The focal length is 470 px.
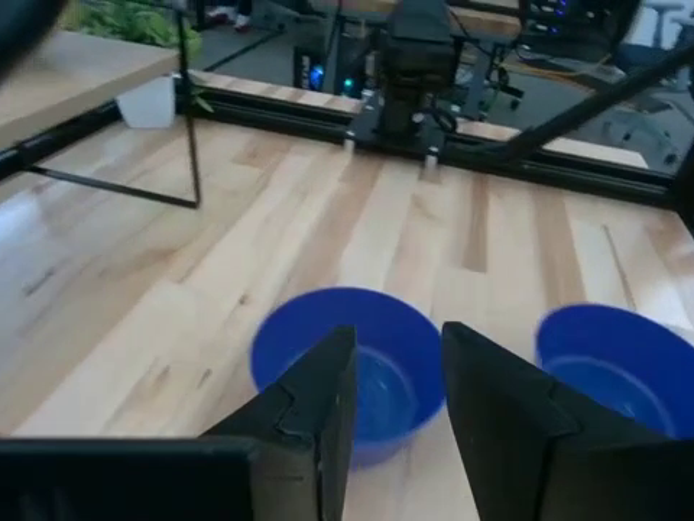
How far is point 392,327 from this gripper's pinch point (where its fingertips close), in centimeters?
22.6

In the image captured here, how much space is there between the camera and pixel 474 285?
1.403 feet

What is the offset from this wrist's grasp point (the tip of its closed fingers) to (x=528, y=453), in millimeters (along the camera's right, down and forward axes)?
(12, 7, -45)

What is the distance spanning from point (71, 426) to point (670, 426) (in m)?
0.390

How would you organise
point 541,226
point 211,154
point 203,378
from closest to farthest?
point 203,378
point 541,226
point 211,154

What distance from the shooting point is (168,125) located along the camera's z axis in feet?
2.127

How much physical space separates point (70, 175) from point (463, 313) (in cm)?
44.4

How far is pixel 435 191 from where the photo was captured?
22.43 inches

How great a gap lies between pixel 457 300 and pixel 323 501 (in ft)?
1.189

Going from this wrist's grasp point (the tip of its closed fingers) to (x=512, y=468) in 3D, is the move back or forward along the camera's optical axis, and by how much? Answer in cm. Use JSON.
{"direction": "back", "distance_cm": 4.0}

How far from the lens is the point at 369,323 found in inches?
13.37

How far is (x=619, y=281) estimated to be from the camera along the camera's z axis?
0.454 metres

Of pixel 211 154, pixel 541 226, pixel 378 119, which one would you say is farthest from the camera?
pixel 378 119

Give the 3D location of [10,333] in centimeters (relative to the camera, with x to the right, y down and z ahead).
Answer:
(-24.0, 5.2, 33.8)

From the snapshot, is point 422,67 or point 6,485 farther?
point 422,67

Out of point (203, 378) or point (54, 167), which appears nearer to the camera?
point (203, 378)

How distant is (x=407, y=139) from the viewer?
623 millimetres

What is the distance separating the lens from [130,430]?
28.5 cm

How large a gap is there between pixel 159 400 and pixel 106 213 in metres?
0.244

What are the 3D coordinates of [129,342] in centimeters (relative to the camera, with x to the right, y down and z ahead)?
(-15.7, 5.9, 34.1)

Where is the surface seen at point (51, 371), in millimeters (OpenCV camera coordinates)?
(-197, 74, 314)

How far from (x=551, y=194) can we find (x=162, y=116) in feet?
1.716

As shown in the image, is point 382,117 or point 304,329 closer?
point 304,329

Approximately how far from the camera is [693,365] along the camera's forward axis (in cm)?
31.0

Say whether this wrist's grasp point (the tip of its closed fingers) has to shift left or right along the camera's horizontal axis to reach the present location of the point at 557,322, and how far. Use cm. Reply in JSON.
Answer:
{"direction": "right", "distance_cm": 14.0}

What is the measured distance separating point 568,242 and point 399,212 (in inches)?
7.39

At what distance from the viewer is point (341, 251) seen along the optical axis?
0.454 m
